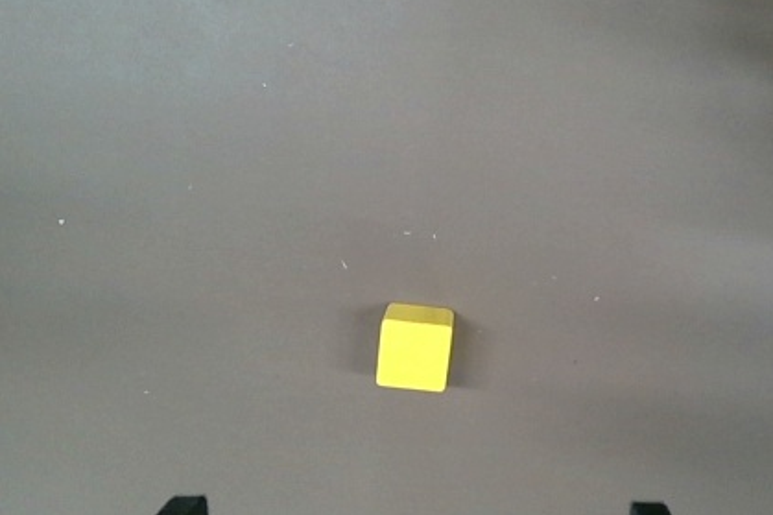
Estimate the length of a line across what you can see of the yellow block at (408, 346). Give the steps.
Actual size ≈ 4.7 cm
Edges: (381, 344), (449, 350)
Apparent size = √((449 − 381)² + (350 − 344)²) = 68 px
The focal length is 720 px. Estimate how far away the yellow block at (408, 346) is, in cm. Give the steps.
Distance from the camera = focal length × actual size ÷ apparent size = 720 × 4.7 ÷ 68 = 49.8 cm
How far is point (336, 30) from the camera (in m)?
0.511
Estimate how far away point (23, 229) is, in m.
0.546
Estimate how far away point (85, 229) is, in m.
0.544
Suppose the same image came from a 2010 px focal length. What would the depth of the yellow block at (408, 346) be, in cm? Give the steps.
Distance from the camera = focal length × actual size ÷ apparent size = 2010 × 4.7 ÷ 68 = 138.9 cm
